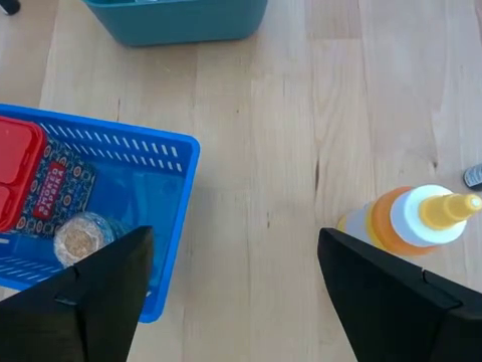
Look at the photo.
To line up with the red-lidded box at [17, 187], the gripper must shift left.
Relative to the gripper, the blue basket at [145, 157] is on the left.
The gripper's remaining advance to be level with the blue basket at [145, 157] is 13.6 cm.
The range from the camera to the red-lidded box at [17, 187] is 18.2 cm.
